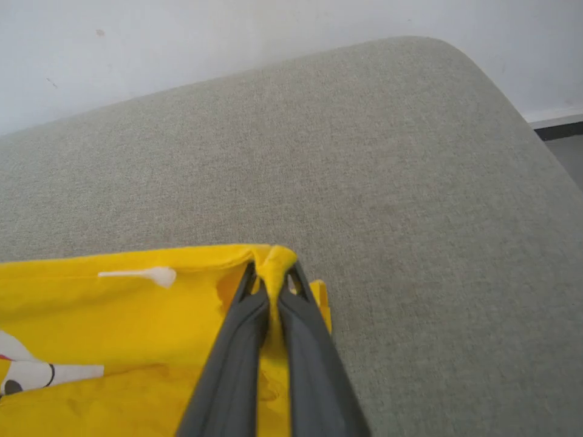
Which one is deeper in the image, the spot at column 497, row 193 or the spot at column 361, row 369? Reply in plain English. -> Checking the spot at column 361, row 369 against the spot at column 497, row 193, the farther from the camera turns out to be the spot at column 497, row 193.
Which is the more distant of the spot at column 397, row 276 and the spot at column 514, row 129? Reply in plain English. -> In terms of distance to the camera, between the spot at column 397, row 276 and the spot at column 514, row 129 the larger belongs to the spot at column 514, row 129.
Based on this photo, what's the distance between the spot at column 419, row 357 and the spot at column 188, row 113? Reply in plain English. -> The segment joining the spot at column 419, row 357 and the spot at column 188, row 113 has a length of 307mm.
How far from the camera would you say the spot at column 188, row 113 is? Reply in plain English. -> The range from the camera to the spot at column 188, row 113 is 320mm.
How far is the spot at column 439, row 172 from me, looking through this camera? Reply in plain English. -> In camera coordinates, the spot at column 439, row 172 has a depth of 228mm.
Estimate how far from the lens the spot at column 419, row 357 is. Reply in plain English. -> The distance from the camera to the spot at column 419, row 357 is 166mm.
